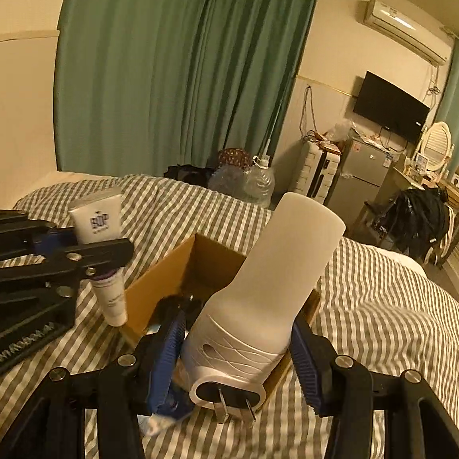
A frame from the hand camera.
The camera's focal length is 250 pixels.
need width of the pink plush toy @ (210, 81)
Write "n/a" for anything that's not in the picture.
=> n/a
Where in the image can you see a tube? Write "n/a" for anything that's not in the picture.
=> (98, 222)
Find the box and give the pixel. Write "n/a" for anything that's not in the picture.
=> (152, 286)
